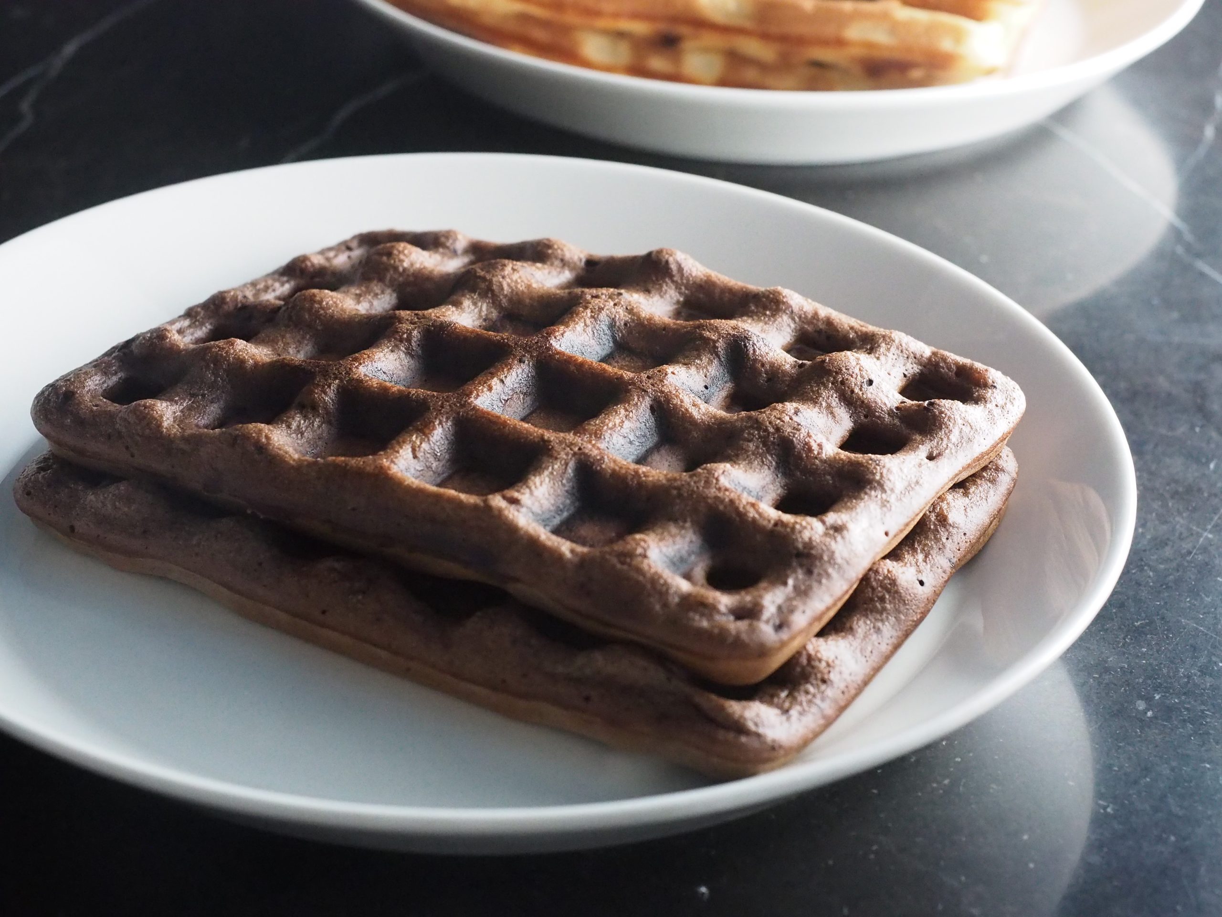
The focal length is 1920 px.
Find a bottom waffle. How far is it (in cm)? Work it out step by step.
Pixel: (521, 634)
Edge pixels: (22, 509), (880, 663)
Size in the image = √((880 − 22)² + (663 − 509)²) = 872 px
Actual size ≈ 12.8 cm
Distance = focal length × actual size ÷ size in the image = 1920 × 12.8 ÷ 872 = 28.2 cm
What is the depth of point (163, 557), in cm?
30.0
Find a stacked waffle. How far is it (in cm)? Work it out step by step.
Pixel: (544, 482)
Edge pixels: (38, 423), (991, 526)
Size in the image = √((991 − 38)² + (526 − 423)²) = 959 px
Actual size ≈ 14.7 cm
Distance = focal length × actual size ÷ size in the image = 1920 × 14.7 ÷ 959 = 29.4 cm
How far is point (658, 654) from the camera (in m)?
0.27
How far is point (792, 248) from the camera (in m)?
0.38
